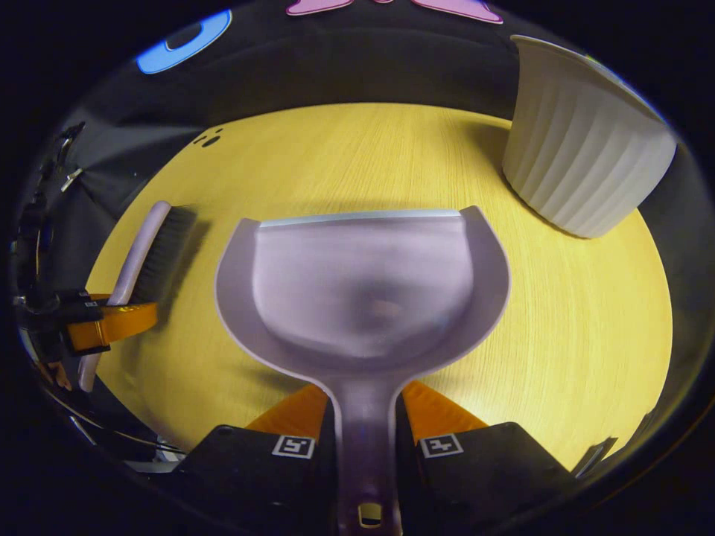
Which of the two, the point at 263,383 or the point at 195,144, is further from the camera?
The point at 195,144.
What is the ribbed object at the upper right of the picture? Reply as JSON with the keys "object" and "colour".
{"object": "ribbed container", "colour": "white"}
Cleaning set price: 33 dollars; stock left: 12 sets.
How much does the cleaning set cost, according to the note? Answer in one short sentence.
The cleaning set costs 33 dollars.
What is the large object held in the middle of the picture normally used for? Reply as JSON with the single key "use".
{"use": "collecting swept-up dust and dirt"}
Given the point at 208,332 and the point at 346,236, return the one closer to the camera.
The point at 346,236.
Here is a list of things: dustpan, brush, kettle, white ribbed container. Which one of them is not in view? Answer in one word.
Kettle
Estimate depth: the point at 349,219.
17.6 centimetres.
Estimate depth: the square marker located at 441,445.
5.6 centimetres.
